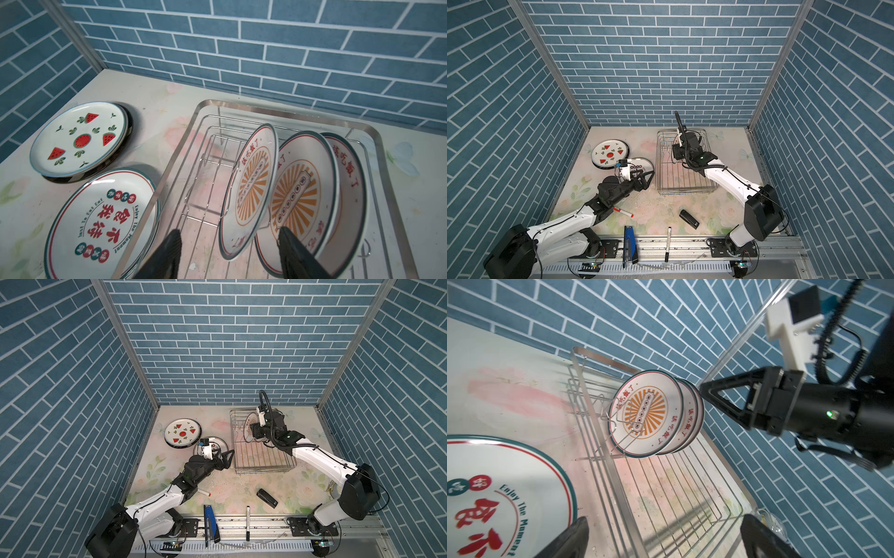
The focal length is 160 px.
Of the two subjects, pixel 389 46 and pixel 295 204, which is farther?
pixel 389 46

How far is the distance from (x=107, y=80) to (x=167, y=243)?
0.671 meters

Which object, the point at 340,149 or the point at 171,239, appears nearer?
the point at 171,239

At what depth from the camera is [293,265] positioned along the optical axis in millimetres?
71

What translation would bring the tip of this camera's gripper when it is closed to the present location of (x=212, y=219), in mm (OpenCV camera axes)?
(-28, 85, 213)

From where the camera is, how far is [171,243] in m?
0.080

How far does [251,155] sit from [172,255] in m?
0.169

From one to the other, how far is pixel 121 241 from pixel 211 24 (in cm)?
47.1

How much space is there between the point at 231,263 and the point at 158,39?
54.9cm

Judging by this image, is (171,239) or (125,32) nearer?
(171,239)

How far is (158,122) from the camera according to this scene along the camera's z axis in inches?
17.41

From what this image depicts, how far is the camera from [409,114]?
14.95 inches

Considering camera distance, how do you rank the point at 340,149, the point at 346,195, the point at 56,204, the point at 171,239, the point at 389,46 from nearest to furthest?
the point at 171,239 < the point at 346,195 < the point at 340,149 < the point at 389,46 < the point at 56,204

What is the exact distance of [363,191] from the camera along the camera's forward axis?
144mm

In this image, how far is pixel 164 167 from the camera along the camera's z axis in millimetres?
371

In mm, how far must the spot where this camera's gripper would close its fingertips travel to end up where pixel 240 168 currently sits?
161

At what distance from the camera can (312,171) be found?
0.179 m

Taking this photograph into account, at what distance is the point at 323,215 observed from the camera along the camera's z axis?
0.146m

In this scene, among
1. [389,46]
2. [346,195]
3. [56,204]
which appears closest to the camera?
[346,195]

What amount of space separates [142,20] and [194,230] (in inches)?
20.06

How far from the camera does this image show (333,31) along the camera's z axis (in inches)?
12.07

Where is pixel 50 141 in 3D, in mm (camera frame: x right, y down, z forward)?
(-437, -12, 388)

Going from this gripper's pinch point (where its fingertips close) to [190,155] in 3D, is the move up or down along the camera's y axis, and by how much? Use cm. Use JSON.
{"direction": "up", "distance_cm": 2.9}

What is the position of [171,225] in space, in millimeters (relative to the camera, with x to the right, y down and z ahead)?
(-109, 145, 305)

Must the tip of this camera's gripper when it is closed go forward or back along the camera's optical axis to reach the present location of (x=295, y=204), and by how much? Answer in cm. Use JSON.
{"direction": "forward", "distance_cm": 9.1}

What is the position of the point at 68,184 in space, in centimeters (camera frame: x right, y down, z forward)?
(-34.6, 7.7, 34.2)

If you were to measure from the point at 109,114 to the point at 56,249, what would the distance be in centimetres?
29.4
